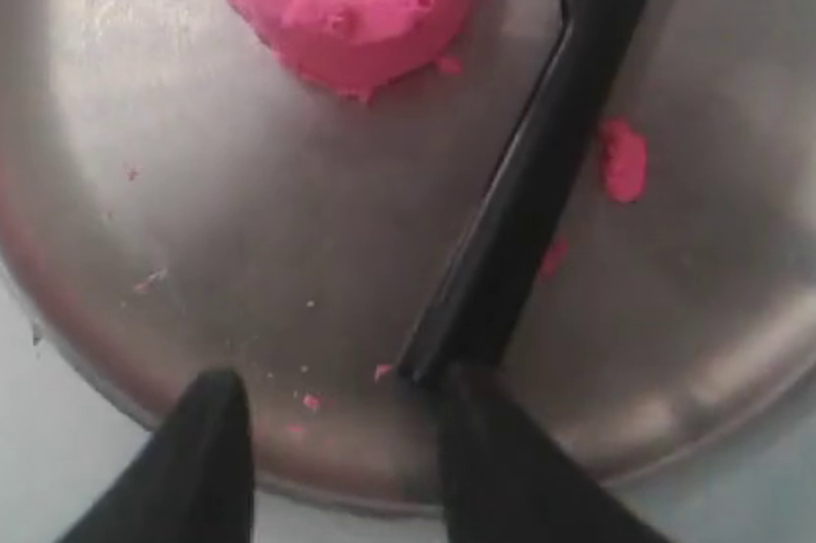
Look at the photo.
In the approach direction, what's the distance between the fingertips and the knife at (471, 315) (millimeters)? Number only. 109
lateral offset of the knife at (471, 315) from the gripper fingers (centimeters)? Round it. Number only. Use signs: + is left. -4
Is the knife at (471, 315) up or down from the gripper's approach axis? down
